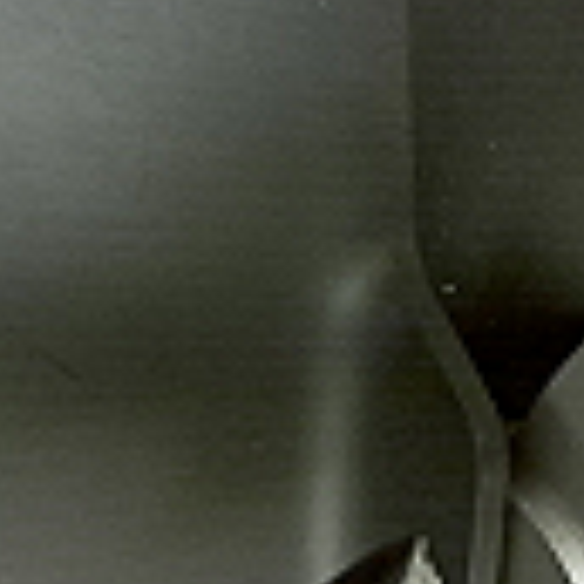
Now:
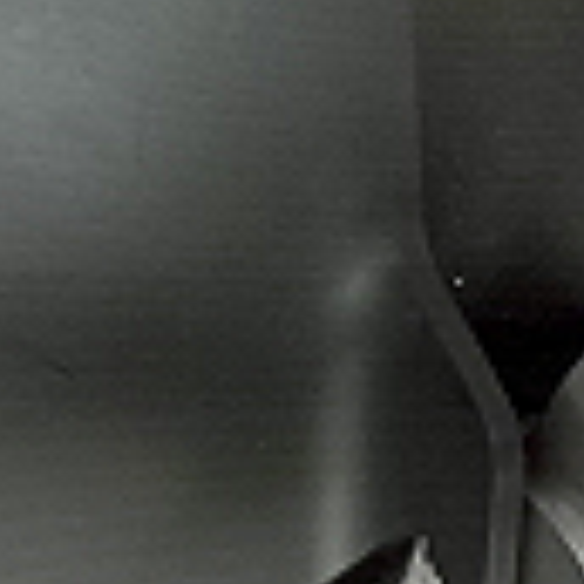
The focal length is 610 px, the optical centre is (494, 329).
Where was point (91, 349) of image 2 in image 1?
[96, 354]
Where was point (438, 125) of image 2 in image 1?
[428, 139]
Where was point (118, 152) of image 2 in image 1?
[125, 166]
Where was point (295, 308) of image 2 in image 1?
[291, 316]
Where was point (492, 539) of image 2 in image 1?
[478, 537]
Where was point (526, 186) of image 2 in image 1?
[513, 198]
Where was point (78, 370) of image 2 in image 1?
[83, 374]
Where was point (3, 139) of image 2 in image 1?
[16, 154]
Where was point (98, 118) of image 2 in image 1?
[106, 134]
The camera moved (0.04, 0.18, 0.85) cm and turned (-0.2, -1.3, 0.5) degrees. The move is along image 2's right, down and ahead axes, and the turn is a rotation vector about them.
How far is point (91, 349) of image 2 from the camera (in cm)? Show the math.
Match in image 1: (96, 354)
Lens distortion: small
With the camera's turn undone = (96, 354) rotated by (0.2, 1.3, -0.5) degrees = (116, 355)
Disparity in x = 116 - 91 = 25 px
Pixels from centre = 116 - 494 = -378 px
Depth = (focal length · move right - pixels from centre · move ahead) / disparity = (610 · 0.04 - (-378) · 0.85) / 25 = (24.4 - (-321.3)) / 25 = 345.7 / 25 = 13.8 cm
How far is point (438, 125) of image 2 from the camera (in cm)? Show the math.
Match in image 1: (428, 139)
Lens distortion: small
With the camera's turn undone = (428, 139) rotated by (0.2, 1.3, -0.5) degrees = (440, 138)
Disparity in y = 138 - 125 = 13 px
Pixels from centre = 138 - 329 = -191 px
Depth = (focal length · move down - pixels from centre · move ahead) / disparity = (610 · 0.18 - (-191) · 0.85) / 13 = (109.8 - (-162.35)) / 13 = 272.15 / 13 = 20.9 cm
